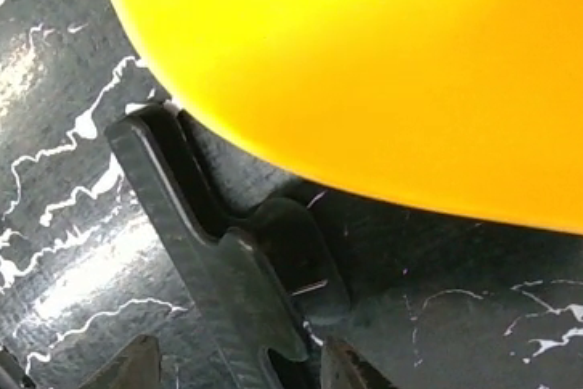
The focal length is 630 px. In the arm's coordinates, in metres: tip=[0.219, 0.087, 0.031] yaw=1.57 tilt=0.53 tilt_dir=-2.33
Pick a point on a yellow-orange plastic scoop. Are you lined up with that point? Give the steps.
Yellow-orange plastic scoop: pixel (524, 52)
Going straight down, the gripper lands at: (264, 323)
Gap right in the picture ≈ 0.050 m
Gap up in the picture ≈ 0.071 m
Picture right, in the arm's axes = (cos(yaw), sin(yaw)) = (cos(1.57), sin(1.57)) = (0.001, 1.000)
Picture up, in the arm's axes = (-sin(yaw), cos(yaw)) = (-1.000, 0.001)
Move = gap right × picture right + gap up × picture up = 0.050 × (0.001, 1.000) + 0.071 × (-1.000, 0.001) = (-0.071, 0.050) m
Goal = tip + move = (0.219, 0.087) + (-0.071, 0.050) = (0.148, 0.137) m
Length of the move = √((-0.071)² + 0.050²) = 0.087 m
Lined up (within 0.02 m)? 0.087 ≥ 0.02, so no
